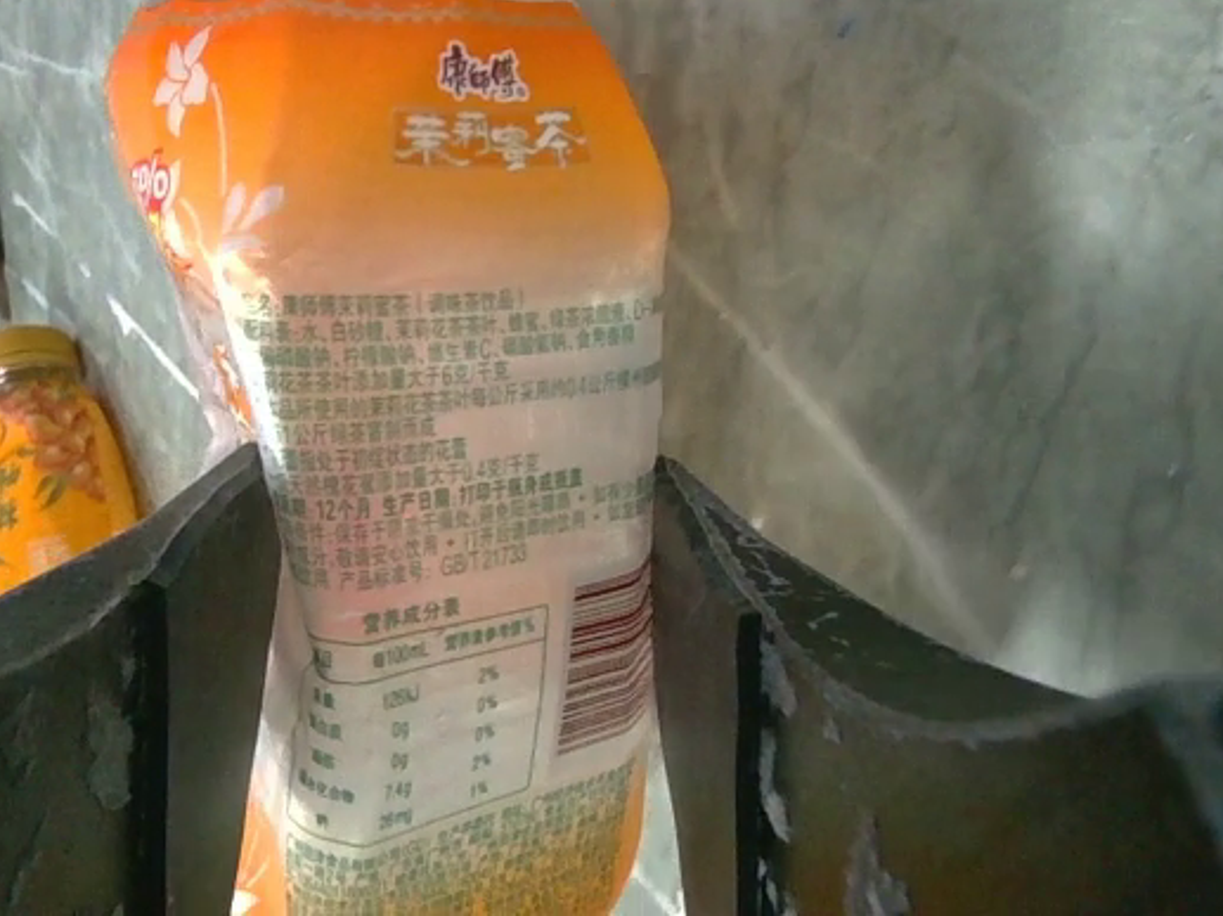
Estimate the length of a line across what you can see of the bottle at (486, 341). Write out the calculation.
Actual size ~ 5.2 cm
Edge pixels: (234, 381), (659, 314)
Apparent size = sqrt((659 - 234)**2 + (381 - 314)**2) = 430 px
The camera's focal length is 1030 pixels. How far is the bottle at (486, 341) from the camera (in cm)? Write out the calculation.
Distance from the camera = focal length * actual size / apparent size = 1030 * 5.2 / 430 = 12.5 cm
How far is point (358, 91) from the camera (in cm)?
11.6
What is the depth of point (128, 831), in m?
0.084
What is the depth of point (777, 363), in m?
0.163
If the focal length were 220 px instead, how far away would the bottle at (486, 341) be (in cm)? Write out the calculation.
Distance from the camera = focal length * actual size / apparent size = 220 * 5.2 / 430 = 2.7 cm
